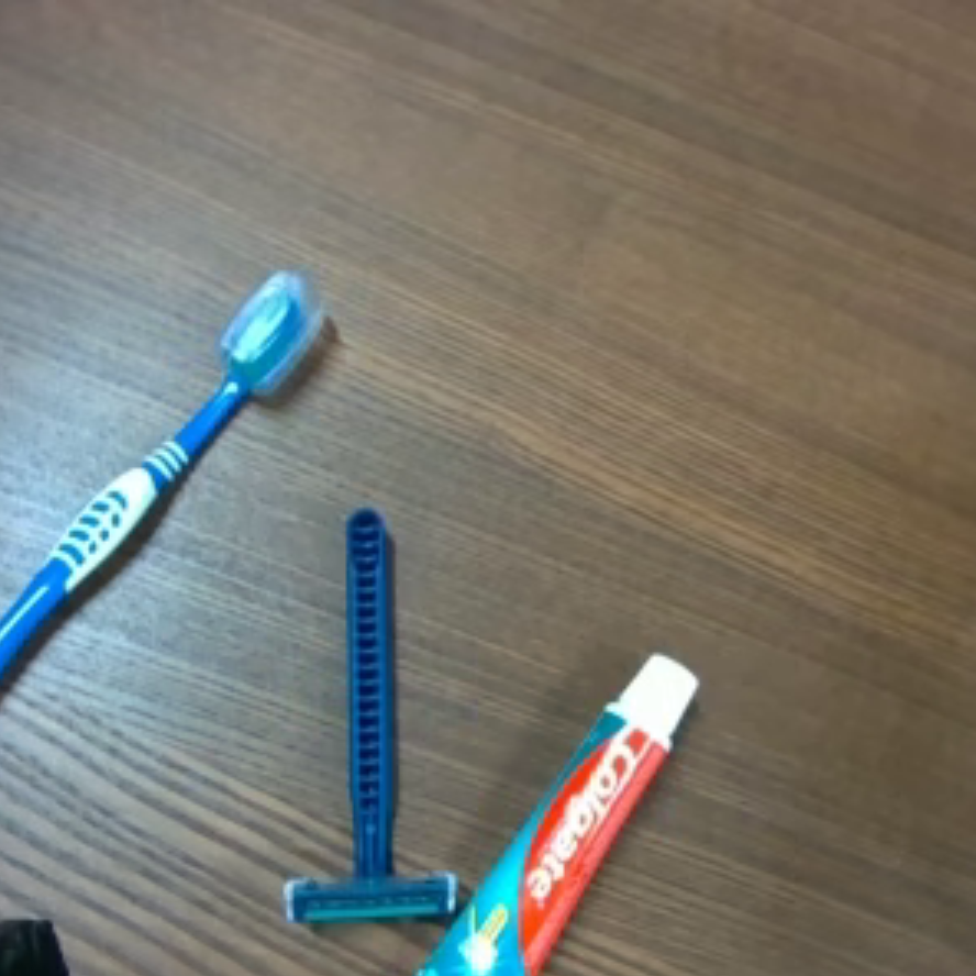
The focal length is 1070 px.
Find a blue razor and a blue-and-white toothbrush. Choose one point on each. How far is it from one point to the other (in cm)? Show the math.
Blue razor: pixel (380, 895), depth ≈ 28.2 cm
Blue-and-white toothbrush: pixel (278, 324), depth ≈ 30.5 cm
Difference in the image plane ≈ 16.0 cm
Depth difference = 30.5 − 28.2 = 2.3 cm
Straight-line distance = √(difference in the image plane² + depth difference²) = √(16.0² + 2.3²) = 16.2 cm
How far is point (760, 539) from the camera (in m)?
0.34
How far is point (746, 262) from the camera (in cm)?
36.2
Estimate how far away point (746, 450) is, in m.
0.34
